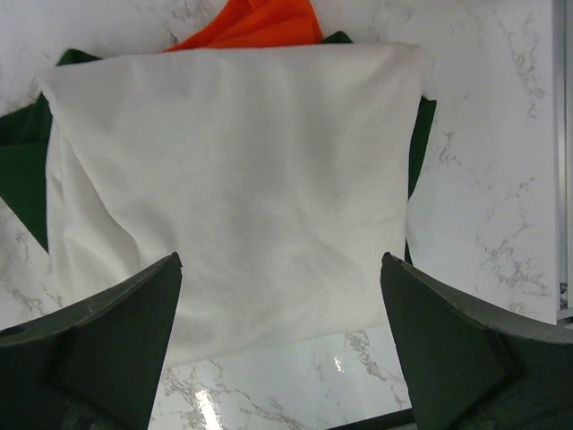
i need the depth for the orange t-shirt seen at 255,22 22.6 cm
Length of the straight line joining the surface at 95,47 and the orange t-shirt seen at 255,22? 11.3 cm
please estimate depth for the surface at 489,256 30.5 cm
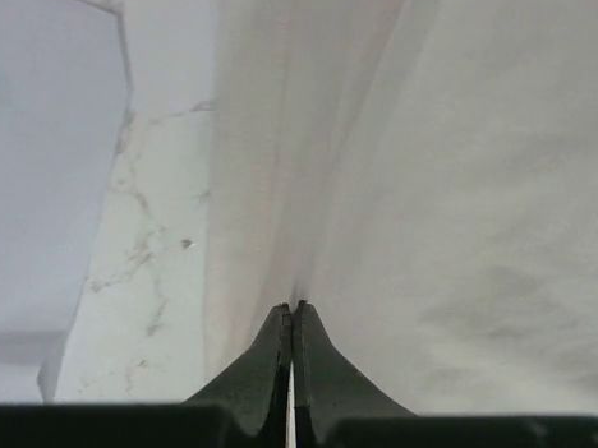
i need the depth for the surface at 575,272 19.1 cm
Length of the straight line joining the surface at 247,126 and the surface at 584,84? 12.1 cm
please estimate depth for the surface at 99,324 23.1 cm
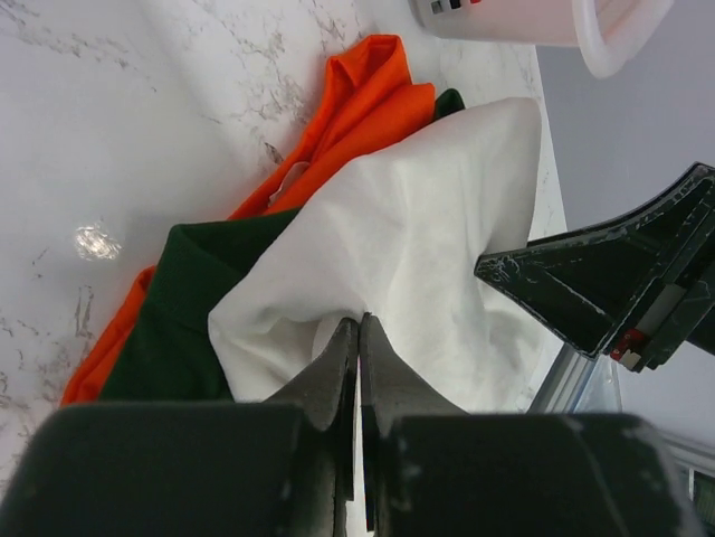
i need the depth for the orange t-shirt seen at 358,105 21.7 cm
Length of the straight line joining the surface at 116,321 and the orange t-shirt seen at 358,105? 14.5 cm
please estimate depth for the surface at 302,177 19.9 cm
